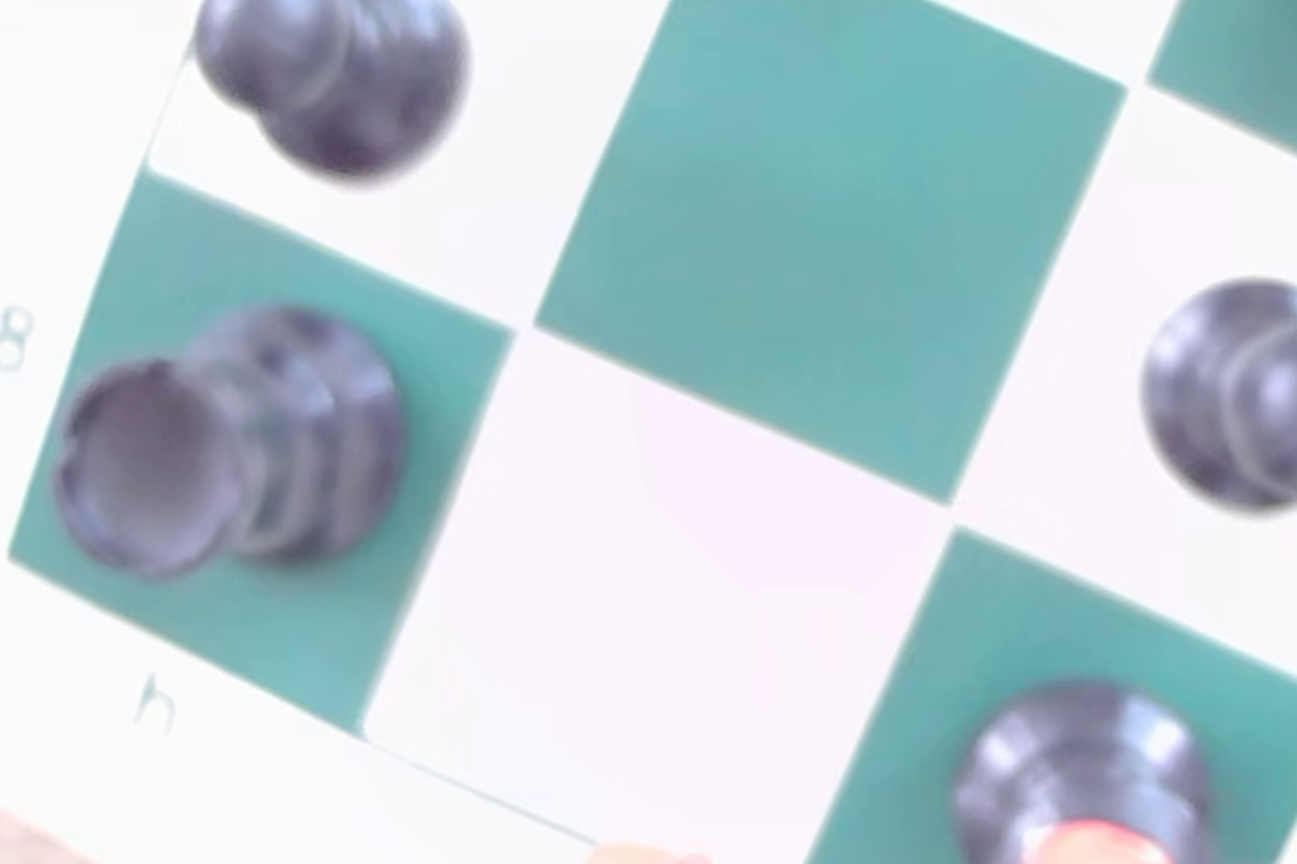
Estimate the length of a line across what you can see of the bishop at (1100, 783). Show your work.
True size ≈ 2.0 cm
Edges: (951, 814), (1202, 763)
Size in the image = √((1202 − 951)² + (814 − 763)²) = 256 px
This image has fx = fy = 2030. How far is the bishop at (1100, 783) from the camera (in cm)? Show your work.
Depth = focal length × true size / size in the image = 2030 × 2.0 / 256 = 15.9 cm
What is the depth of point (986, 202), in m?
0.158
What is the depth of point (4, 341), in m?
0.162
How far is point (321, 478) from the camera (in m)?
0.149
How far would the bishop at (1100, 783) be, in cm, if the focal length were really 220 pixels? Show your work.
Depth = focal length × true size / size in the image = 220 × 2.0 / 256 = 1.7 cm
